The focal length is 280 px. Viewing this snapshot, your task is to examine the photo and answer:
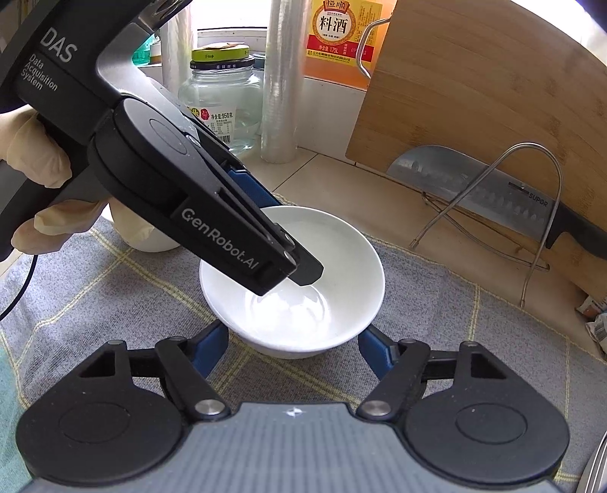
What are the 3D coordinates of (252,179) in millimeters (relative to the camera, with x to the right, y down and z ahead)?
(-27, -54, 182)

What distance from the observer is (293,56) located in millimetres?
250

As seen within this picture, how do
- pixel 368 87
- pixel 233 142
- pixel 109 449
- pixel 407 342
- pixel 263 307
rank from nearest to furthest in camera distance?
1. pixel 109 449
2. pixel 407 342
3. pixel 263 307
4. pixel 368 87
5. pixel 233 142

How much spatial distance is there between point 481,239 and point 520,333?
13.0 cm

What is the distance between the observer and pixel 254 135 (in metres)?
0.344

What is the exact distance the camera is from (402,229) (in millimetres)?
284

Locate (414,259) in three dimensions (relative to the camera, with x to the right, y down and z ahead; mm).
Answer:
(114, -1, 252)

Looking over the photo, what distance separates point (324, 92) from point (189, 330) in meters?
0.317

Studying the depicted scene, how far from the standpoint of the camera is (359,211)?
0.297 m

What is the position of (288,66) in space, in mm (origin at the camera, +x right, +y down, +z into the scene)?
(-6, -216, 259)

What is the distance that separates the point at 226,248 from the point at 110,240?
0.701 feet

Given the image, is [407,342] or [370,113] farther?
[370,113]

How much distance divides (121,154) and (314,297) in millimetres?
135

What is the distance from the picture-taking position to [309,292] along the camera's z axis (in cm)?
17.3

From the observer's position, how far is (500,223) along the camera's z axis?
0.212 m

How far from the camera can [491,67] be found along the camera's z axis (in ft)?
0.545

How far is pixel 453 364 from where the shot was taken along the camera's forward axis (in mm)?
80

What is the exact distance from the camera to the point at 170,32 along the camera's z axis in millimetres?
265

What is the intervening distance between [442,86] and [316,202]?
18.1 centimetres

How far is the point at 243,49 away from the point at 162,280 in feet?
0.901

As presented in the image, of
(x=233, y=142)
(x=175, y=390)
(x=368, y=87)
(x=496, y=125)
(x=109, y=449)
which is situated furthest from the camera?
(x=233, y=142)

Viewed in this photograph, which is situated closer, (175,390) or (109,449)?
(109,449)
